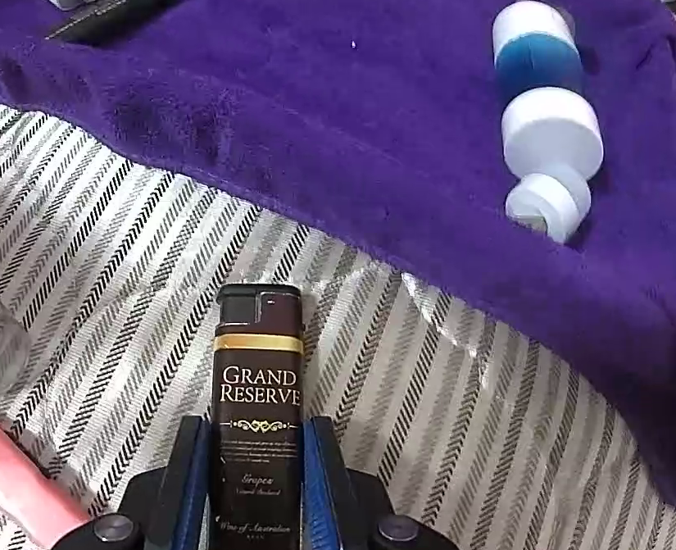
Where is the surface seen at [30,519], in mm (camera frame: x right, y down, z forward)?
(-72, 59, 94)

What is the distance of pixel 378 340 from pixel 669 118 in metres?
0.156

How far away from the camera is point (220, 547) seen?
3.98 inches

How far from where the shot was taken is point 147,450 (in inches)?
4.57

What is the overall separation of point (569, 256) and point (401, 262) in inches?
1.95

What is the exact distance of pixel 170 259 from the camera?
0.468 feet

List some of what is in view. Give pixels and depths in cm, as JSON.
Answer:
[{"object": "pink tube", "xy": [12, 476], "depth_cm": 9.7}]

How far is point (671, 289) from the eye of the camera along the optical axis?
0.120 meters

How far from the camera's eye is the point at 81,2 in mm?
193

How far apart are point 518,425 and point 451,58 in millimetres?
150

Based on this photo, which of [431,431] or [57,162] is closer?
[431,431]

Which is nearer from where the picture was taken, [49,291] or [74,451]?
[74,451]

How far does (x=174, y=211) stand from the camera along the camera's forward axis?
0.151m

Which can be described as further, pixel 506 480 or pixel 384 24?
pixel 384 24

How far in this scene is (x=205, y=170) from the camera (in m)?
0.149

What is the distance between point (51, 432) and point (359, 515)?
0.284 ft

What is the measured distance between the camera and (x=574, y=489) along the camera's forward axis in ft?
0.416

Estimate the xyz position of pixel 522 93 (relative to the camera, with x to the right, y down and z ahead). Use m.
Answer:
(0.066, -0.062, 0.159)
